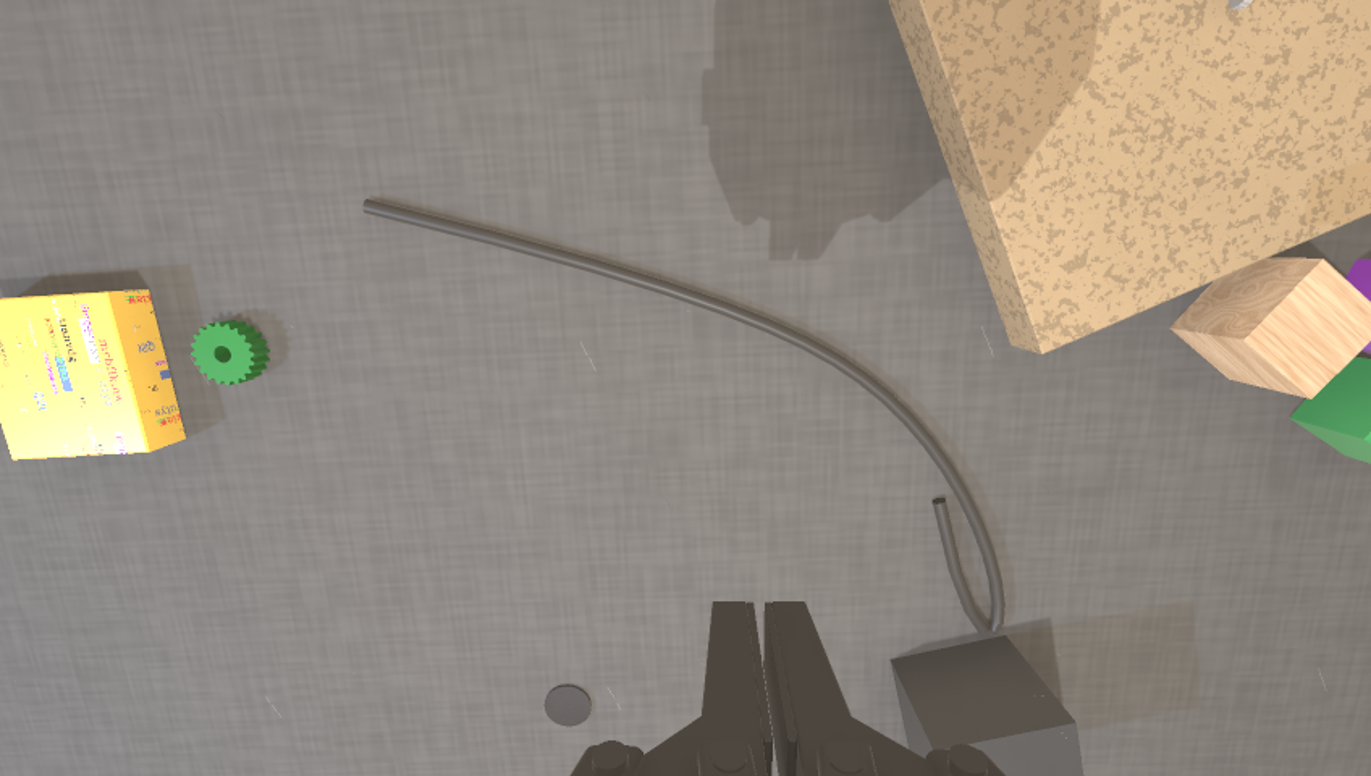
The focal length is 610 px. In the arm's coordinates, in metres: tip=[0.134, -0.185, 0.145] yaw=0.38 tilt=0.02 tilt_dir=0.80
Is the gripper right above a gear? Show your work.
Gear: at (230, 351)
Going straight down, the gripper lands at: (719, 402)
Offset right in the image ≈ -0.226 m
Offset up in the image ≈ 0.030 m
Image right, in the arm's axes = (cos(yaw), sin(yaw)) = (cos(0.38), sin(0.38)) = (0.929, 0.371)
Image up, in the arm's axes = (-sin(yaw), cos(yaw)) = (-0.371, 0.929)
Move = offset right × image right + offset up × image up = -0.226 × (0.929, 0.371) + 0.030 × (-0.371, 0.929) = (-0.221, -0.056) m
Goal = tip + move = (0.134, -0.185) + (-0.221, -0.056) = (-0.087, -0.241) m
Distance to move = √((-0.221)² + (-0.056)²) = 0.228 m
Lined up (within 0.02 m)? 0.228 ≥ 0.02, so no
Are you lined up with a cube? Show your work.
Cube: at (987, 708)
Going straight down, the gripper lands at: (719, 402)
Offset right in the image ≈ 0.120 m
Offset up in the image ≈ -0.135 m
Image right, in the arm's axes = (cos(yaw), sin(yaw)) = (cos(0.38), sin(0.38)) = (0.929, 0.371)
Image up, in the arm's axes = (-sin(yaw), cos(yaw)) = (-0.371, 0.929)
Move = offset right × image right + offset up × image up = 0.120 × (0.929, 0.371) + (-0.135) × (-0.371, 0.929) = (0.162, -0.081) m
Goal = tip + move = (0.134, -0.185) + (0.162, -0.081) = (0.296, -0.266) m
Distance to move = √(0.162² + (-0.081)²) = 0.181 m
Lined up (within 0.02 m)? 0.181 ≥ 0.02, so no
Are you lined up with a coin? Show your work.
Coin: at (568, 705)
Going straight down, the gripper lands at: (719, 402)
Offset right in the image ≈ -0.083 m
Offset up in the image ≈ -0.168 m
Image right, in the arm's axes = (cos(yaw), sin(yaw)) = (cos(0.38), sin(0.38)) = (0.929, 0.371)
Image up, in the arm's axes = (-sin(yaw), cos(yaw)) = (-0.371, 0.929)
Move = offset right × image right + offset up × image up = -0.083 × (0.929, 0.371) + (-0.168) × (-0.371, 0.929) = (-0.015, -0.187) m
Goal = tip + move = (0.134, -0.185) + (-0.015, -0.187) = (0.119, -0.372) m
Distance to move = √((-0.015)² + (-0.187)²) = 0.188 m
Lined up (within 0.02 m)? 0.188 ≥ 0.02, so no
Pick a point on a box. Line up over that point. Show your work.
Box: at (1140, 143)
Going straight down, the gripper lands at: (719, 402)
Offset right in the image ≈ 0.166 m
Offset up in the image ≈ 0.110 m
Image right, in the arm's axes = (cos(yaw), sin(yaw)) = (cos(0.38), sin(0.38)) = (0.929, 0.371)
Image up, in the arm's axes = (-sin(yaw), cos(yaw)) = (-0.371, 0.929)
Move = offset right × image right + offset up × image up = 0.166 × (0.929, 0.371) + 0.110 × (-0.371, 0.929) = (0.113, 0.164) m
Goal = tip + move = (0.134, -0.185) + (0.113, 0.164) = (0.247, -0.021) m
Distance to move = √(0.113² + 0.164²) = 0.199 m
Lined up before the move (within 0.02 m)? 0.199 ≥ 0.02, so no
